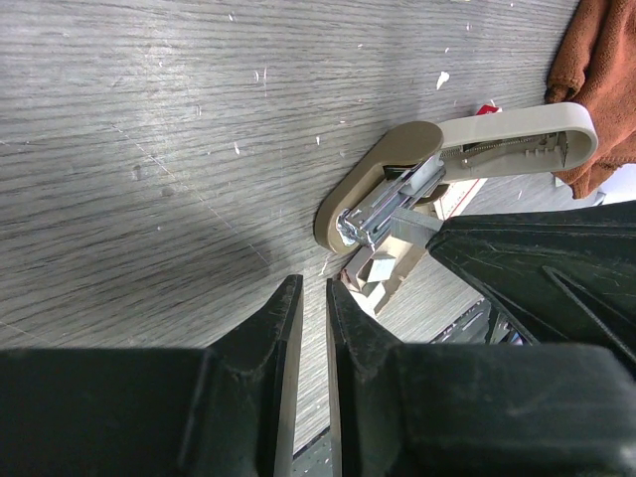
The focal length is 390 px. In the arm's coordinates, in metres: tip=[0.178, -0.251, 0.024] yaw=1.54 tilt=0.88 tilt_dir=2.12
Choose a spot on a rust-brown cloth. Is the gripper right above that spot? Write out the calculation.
Rust-brown cloth: pixel (592, 74)
Spot straight below the gripper: (290, 272)
Offset right in the picture ≈ 0.253 m
Offset up in the picture ≈ 0.070 m
Picture right, in the arm's axes = (cos(yaw), sin(yaw)) = (cos(1.54), sin(1.54)) = (0.031, 1.000)
Picture up, in the arm's axes = (-sin(yaw), cos(yaw)) = (-1.000, 0.031)
Move = offset right × picture right + offset up × picture up = 0.253 × (0.031, 1.000) + 0.070 × (-1.000, 0.031) = (-0.062, 0.255) m
Target = tip + move = (0.178, -0.251) + (-0.062, 0.255) = (0.116, 0.004) m
Distance to move = √((-0.062)² + 0.255²) = 0.262 m
Lined up (within 0.02 m)? 0.262 ≥ 0.02, so no
